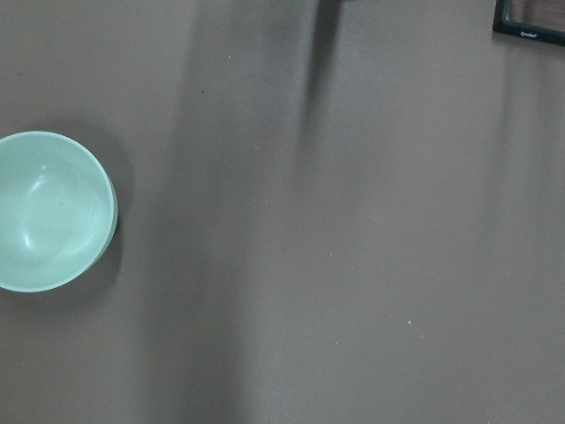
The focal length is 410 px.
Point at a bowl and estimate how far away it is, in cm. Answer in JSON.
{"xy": [57, 194], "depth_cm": 39.2}
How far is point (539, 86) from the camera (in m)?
0.419
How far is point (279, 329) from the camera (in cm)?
39.4
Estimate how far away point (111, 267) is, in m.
0.394
